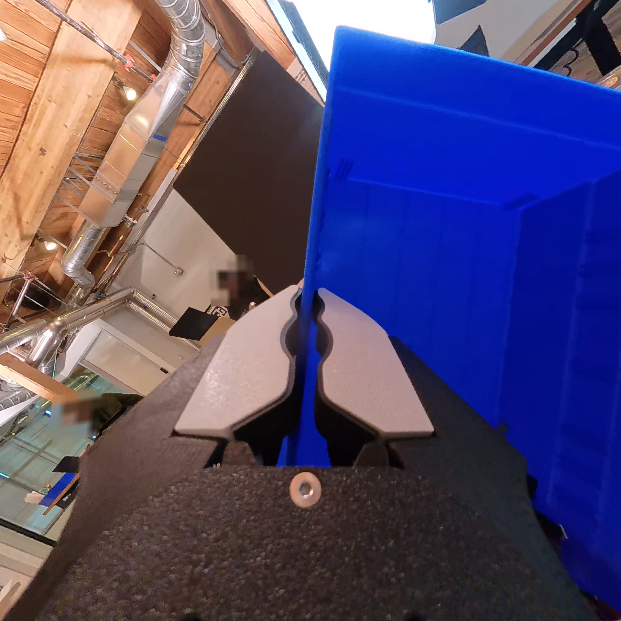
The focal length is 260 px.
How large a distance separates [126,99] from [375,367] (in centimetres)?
453.3

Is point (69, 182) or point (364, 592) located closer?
point (364, 592)

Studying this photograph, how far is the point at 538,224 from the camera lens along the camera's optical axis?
0.22m

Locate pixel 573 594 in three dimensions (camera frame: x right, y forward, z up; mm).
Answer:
(42, 41, -45)

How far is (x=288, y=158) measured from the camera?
0.45 m

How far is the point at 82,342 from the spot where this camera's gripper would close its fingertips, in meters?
6.13

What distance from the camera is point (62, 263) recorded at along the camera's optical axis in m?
3.20

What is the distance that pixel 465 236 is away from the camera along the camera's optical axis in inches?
9.03

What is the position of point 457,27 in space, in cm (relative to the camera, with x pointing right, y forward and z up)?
(194.8, 346.1, 375.3)

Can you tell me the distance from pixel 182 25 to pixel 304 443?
312.4 centimetres

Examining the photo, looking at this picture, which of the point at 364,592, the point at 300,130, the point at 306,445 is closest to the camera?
the point at 364,592

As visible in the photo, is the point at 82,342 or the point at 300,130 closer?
the point at 300,130

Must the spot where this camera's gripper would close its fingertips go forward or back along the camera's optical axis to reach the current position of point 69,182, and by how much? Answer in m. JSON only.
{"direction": "forward", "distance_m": 2.896}

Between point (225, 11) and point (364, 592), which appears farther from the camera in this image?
point (225, 11)

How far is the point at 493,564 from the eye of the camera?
41 mm

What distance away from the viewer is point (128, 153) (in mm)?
2662

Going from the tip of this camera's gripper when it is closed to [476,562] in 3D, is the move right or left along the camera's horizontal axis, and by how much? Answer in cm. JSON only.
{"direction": "right", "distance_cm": 2.7}

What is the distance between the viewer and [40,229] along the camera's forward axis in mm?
3247

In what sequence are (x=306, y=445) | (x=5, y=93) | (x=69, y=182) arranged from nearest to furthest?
1. (x=306, y=445)
2. (x=5, y=93)
3. (x=69, y=182)

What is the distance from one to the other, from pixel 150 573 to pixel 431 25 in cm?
68.2

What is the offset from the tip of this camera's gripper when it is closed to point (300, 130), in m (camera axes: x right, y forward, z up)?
(-0.016, 0.296, 0.294)

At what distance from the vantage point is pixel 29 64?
2121 millimetres

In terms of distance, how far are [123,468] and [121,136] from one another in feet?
11.94

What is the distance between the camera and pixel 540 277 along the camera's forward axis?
0.21 meters

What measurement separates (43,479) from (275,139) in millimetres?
6600

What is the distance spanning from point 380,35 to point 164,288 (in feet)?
18.40

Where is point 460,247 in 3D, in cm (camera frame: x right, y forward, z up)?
(13.1, 22.9, 5.5)
